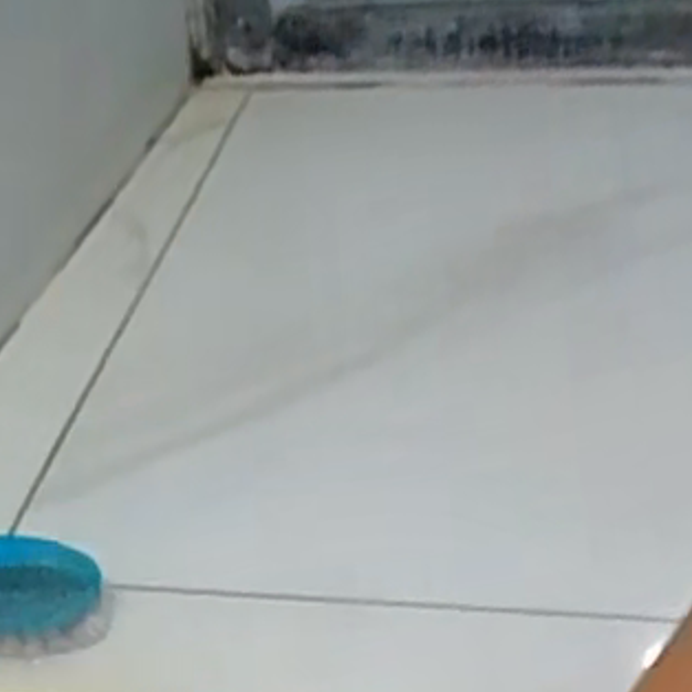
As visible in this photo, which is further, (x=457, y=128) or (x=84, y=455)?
(x=457, y=128)

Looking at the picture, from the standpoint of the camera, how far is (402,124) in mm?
1071

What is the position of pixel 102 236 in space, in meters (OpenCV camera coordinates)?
(-0.164, -0.074, 0.909)

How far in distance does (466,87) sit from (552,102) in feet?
0.236

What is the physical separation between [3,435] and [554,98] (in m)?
0.533

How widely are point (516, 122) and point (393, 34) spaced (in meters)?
0.147

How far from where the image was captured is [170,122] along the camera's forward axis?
3.599 ft

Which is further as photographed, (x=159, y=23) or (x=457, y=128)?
(x=159, y=23)

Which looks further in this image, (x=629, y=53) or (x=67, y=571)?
(x=629, y=53)

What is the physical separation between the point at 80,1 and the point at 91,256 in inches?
13.14

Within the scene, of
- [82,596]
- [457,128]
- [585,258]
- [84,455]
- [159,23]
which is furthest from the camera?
[159,23]

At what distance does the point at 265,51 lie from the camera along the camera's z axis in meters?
1.147

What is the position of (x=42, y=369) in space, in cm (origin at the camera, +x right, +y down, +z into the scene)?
(-19.2, 1.5, 85.2)

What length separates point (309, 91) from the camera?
1.141m

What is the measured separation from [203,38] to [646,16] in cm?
37.5

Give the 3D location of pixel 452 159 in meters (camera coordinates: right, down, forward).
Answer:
(0.079, -0.137, 0.999)

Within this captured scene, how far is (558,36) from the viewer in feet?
3.842

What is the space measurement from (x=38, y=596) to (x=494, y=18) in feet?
2.397

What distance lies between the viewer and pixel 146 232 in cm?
91.5

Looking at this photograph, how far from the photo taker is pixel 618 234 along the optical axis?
913 millimetres

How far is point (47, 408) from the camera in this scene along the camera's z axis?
2.839 ft

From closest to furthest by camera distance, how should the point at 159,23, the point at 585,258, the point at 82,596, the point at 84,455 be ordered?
the point at 82,596, the point at 84,455, the point at 585,258, the point at 159,23

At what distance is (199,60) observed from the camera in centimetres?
114.2
